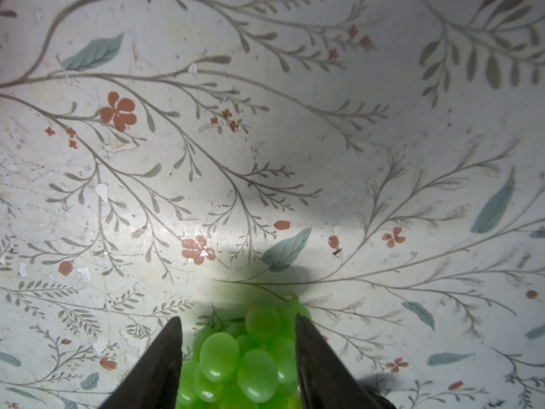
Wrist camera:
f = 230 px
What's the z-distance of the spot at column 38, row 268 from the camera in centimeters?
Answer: about 11.7 centimetres
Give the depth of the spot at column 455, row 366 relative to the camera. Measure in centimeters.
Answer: about 18.8 centimetres
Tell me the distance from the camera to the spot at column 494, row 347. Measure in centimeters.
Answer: about 18.3 centimetres
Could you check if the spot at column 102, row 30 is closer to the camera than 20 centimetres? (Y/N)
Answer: Y
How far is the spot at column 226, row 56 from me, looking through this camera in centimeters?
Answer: about 9.3 centimetres
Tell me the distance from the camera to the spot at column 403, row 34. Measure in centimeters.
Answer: about 10.0 centimetres
